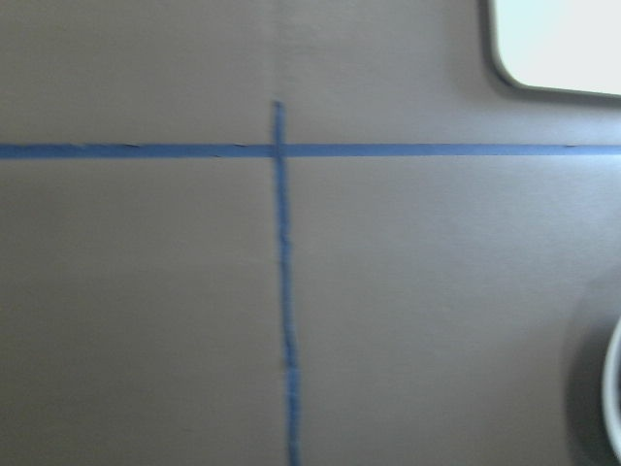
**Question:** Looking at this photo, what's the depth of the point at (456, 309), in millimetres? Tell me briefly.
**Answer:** 387 millimeters or so.

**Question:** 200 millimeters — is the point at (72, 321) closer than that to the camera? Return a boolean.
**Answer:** False

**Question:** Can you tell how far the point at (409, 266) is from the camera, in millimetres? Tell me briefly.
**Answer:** Somewhere near 372 millimeters.

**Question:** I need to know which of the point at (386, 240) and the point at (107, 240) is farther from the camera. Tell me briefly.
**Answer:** The point at (386, 240) is farther.

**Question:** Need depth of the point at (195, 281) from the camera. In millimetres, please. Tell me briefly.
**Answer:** Estimated at 309 millimeters.

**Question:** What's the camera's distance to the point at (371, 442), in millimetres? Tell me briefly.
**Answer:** 351 millimeters, roughly.

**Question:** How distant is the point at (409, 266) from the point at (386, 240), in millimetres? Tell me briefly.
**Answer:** About 30 millimeters apart.

